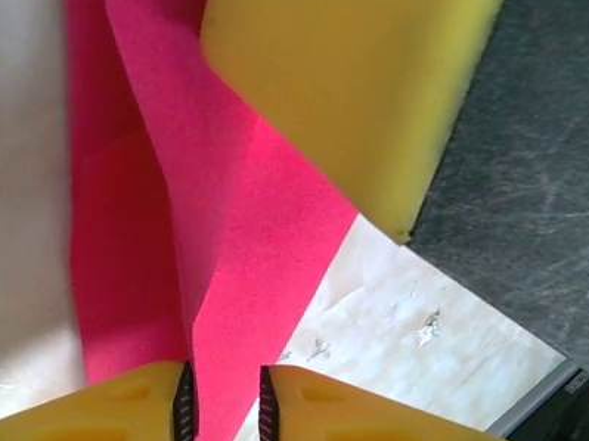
- gripper-frame in-plane TCP move to the paper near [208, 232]: Left by 4 mm; up by 15 mm
- TCP to the paper along tool axis: 25 mm
